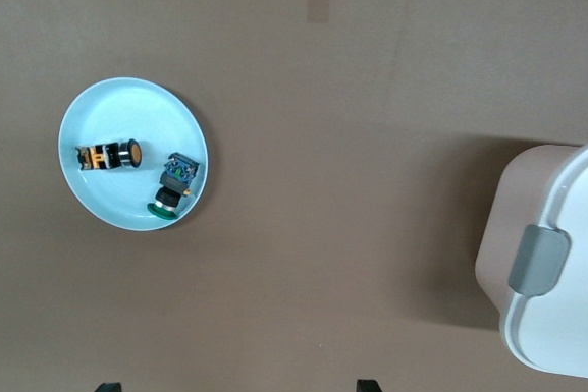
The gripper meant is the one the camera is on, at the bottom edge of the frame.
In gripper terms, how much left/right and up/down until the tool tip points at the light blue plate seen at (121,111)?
Shift it 16.8 centimeters left and 19.0 centimeters up.
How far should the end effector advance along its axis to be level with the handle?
19.8 centimeters or so.
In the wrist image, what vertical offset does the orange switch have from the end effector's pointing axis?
13.4 centimeters up in the tool frame.
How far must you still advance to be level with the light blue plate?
Still 33.3 centimeters.
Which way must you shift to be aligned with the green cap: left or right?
Left, no doubt.
